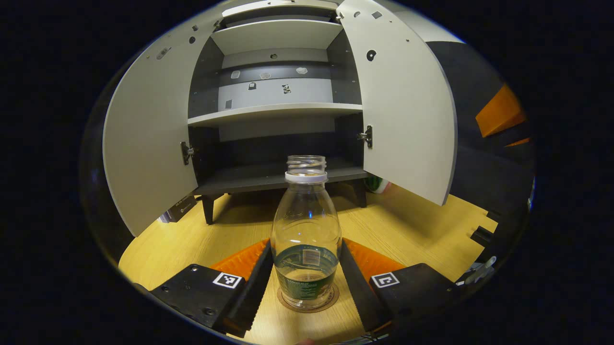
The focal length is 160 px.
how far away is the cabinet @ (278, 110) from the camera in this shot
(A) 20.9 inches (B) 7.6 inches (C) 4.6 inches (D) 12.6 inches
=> (D)
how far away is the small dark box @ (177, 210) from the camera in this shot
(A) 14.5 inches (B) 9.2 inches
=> (A)
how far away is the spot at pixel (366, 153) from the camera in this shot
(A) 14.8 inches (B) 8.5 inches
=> (A)
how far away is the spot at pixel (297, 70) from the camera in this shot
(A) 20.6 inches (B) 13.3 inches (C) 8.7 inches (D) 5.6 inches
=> (A)
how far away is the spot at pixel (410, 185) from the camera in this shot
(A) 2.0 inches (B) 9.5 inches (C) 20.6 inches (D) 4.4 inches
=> (B)
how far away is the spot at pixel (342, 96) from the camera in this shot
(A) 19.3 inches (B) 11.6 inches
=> (A)
